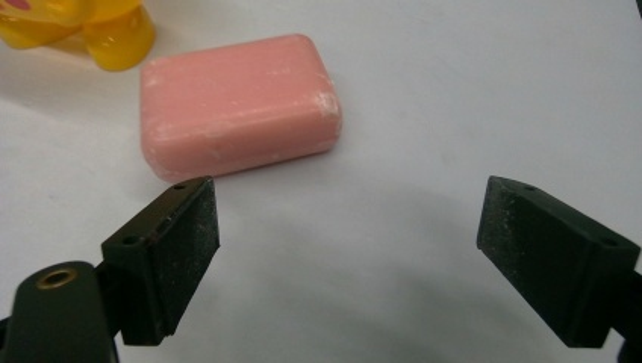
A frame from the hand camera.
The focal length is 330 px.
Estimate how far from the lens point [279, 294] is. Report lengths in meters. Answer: 0.119 meters.
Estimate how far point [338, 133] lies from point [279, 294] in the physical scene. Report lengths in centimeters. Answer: 6.6 centimeters.
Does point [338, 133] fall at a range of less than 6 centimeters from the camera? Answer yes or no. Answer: No.
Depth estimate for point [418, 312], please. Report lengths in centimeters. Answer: 11.6 centimeters.
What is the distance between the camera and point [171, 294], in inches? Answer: 2.8 inches.
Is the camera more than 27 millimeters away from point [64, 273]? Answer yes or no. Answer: Yes.
